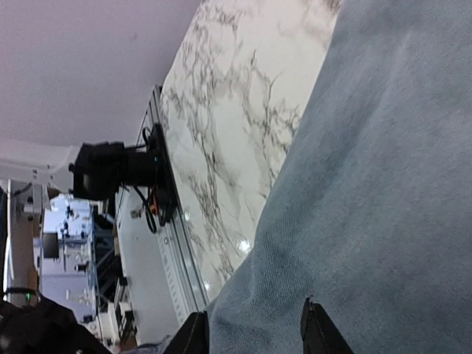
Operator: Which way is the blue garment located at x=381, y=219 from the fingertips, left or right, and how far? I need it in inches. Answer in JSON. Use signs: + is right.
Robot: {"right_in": 2.6}
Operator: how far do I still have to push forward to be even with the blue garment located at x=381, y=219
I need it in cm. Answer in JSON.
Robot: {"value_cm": 4.0}
